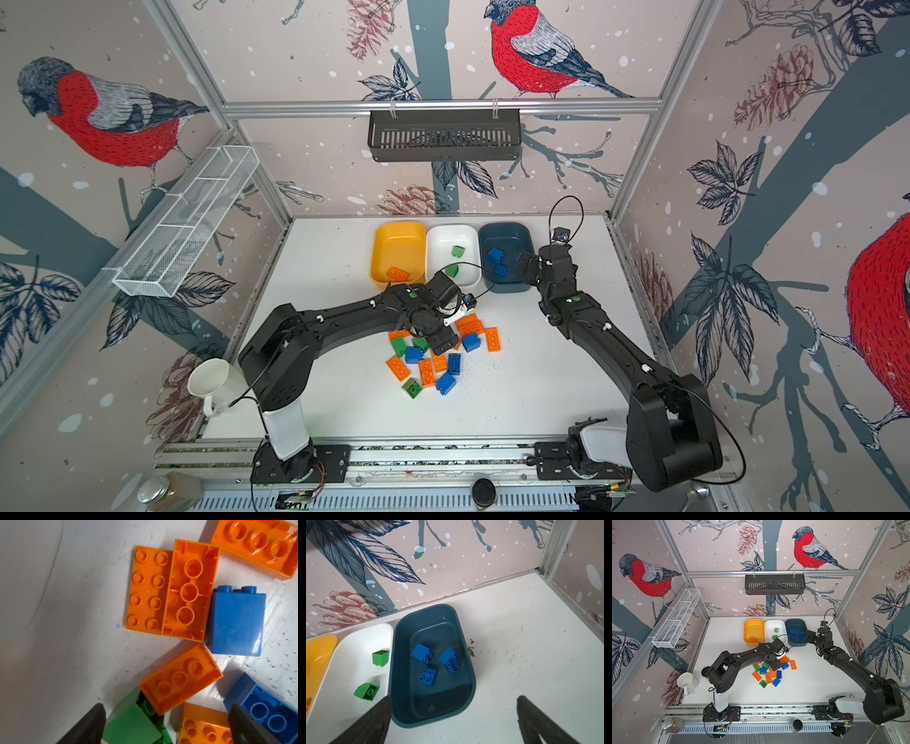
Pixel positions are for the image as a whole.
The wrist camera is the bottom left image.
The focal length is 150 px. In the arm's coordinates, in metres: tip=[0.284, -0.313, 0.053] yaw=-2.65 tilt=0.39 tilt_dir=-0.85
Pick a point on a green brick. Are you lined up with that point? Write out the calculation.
Green brick: pixel (134, 727)
Spot straight below the gripper: (167, 686)
Offset right in the image ≈ -0.023 m
Offset up in the image ≈ -0.022 m
Image right, in the arm's axes = (cos(yaw), sin(yaw)) = (cos(-2.65), sin(-2.65)) = (-0.882, -0.472)
Image up, in the arm's axes = (-sin(yaw), cos(yaw)) = (0.472, -0.882)
Move = offset right × image right + offset up × image up = -0.023 × (-0.882, -0.472) + (-0.022) × (0.472, -0.882) = (0.010, 0.030) m
Target = tip + move = (0.284, -0.313) + (0.010, 0.030) = (0.294, -0.283) m
Length of the move = √(0.010² + 0.030²) = 0.032 m
Lined up (within 0.02 m)? 0.032 ≥ 0.02, so no
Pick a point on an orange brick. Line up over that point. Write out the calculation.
Orange brick: pixel (204, 733)
Spot straight below the gripper: (167, 686)
Offset right in the image ≈ 0.031 m
Offset up in the image ≈ -0.034 m
Image right, in the arm's axes = (cos(yaw), sin(yaw)) = (cos(-2.65), sin(-2.65)) = (-0.882, -0.472)
Image up, in the arm's axes = (-sin(yaw), cos(yaw)) = (0.472, -0.882)
Move = offset right × image right + offset up × image up = 0.031 × (-0.882, -0.472) + (-0.034) × (0.472, -0.882) = (-0.043, 0.015) m
Target = tip + move = (0.284, -0.313) + (-0.043, 0.015) = (0.241, -0.298) m
Length of the move = √((-0.043)² + 0.015²) = 0.046 m
Lined up before the move (within 0.02 m)? 0.046 ≥ 0.02, so no
